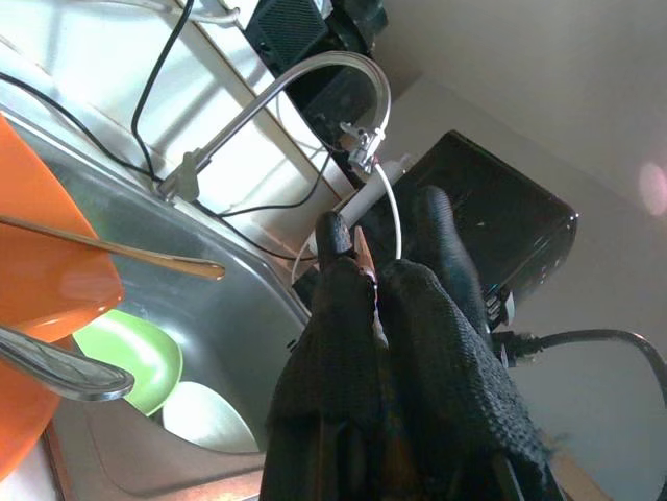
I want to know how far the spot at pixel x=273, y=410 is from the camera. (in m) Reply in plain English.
Measured from the camera, the spot at pixel x=273, y=410 is 0.064 m away.
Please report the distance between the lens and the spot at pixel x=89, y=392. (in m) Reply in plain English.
The distance between the lens and the spot at pixel x=89, y=392 is 0.123 m.
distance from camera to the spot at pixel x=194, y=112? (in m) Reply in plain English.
The spot at pixel x=194, y=112 is at a depth of 0.606 m.
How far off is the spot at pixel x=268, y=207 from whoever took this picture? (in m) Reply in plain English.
Measured from the camera, the spot at pixel x=268, y=207 is 0.729 m away.
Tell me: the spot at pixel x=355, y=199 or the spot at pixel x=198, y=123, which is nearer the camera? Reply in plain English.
When the spot at pixel x=355, y=199 and the spot at pixel x=198, y=123 are compared by distance to the camera, the closer is the spot at pixel x=198, y=123.
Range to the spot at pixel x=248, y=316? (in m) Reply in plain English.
Along the camera's viewing axis, the spot at pixel x=248, y=316 is 0.712 m out.
